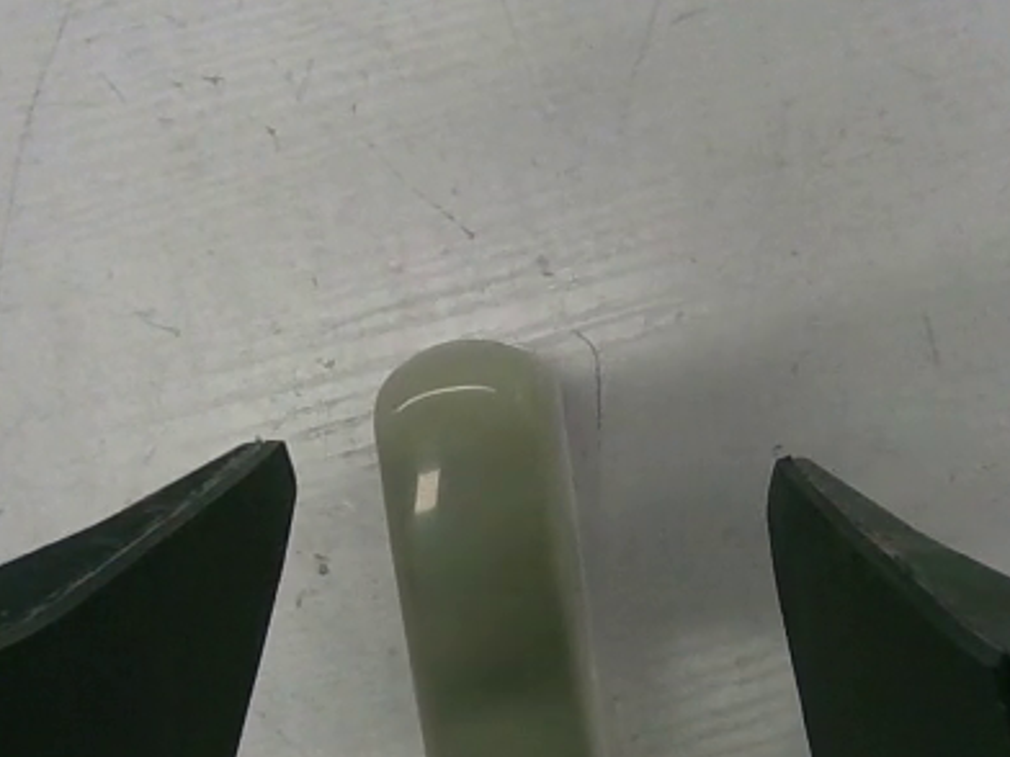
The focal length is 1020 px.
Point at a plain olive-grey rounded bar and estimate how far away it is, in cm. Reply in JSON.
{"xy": [470, 413], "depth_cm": 16.1}
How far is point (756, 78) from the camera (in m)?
0.21
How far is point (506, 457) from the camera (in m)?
0.16
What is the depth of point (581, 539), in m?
0.21
